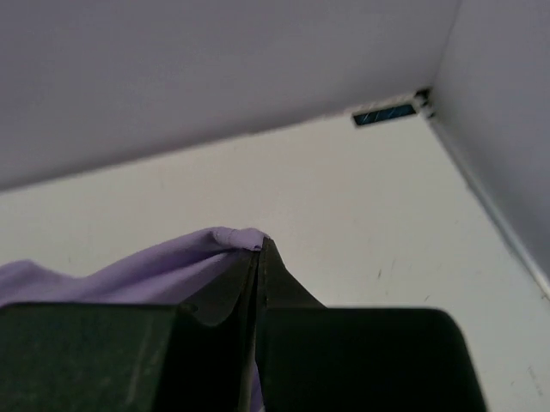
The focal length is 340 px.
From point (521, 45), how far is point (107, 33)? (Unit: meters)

0.507 metres

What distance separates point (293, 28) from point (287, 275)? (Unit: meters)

0.451 metres

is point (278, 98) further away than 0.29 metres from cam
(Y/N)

Y

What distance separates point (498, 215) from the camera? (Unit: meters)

0.460 metres

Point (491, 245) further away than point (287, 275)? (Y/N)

Y

